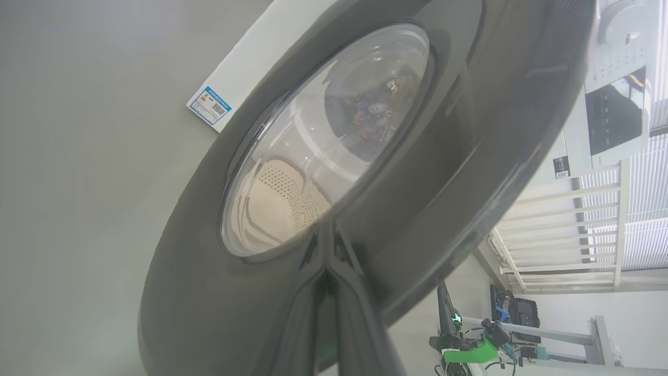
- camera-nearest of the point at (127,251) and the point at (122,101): point at (127,251)
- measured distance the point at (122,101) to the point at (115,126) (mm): 74
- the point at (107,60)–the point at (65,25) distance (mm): 106
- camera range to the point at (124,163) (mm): 553
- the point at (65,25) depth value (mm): 527
